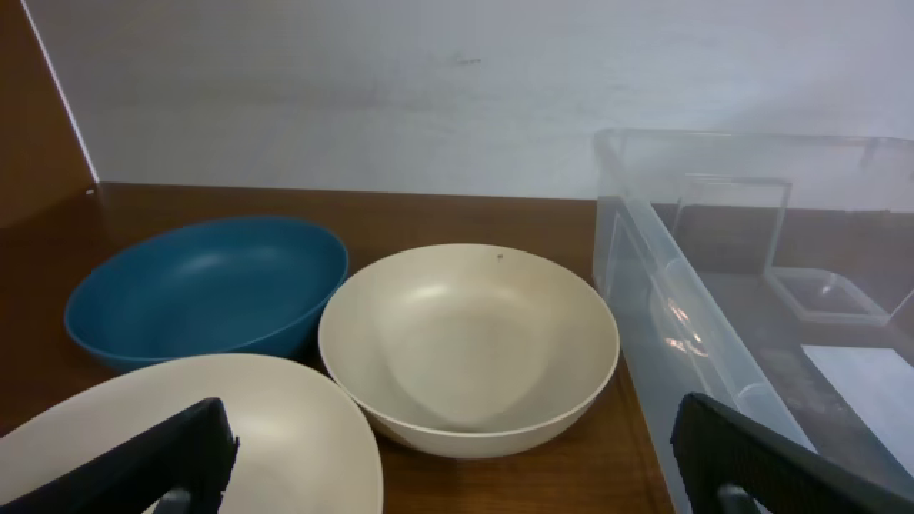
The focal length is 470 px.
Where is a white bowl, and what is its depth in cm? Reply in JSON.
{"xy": [467, 336], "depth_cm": 37.1}
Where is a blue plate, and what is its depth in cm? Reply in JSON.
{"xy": [223, 286], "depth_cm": 42.6}
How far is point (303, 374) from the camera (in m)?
0.265
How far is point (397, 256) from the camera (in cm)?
38.1
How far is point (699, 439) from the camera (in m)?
0.087
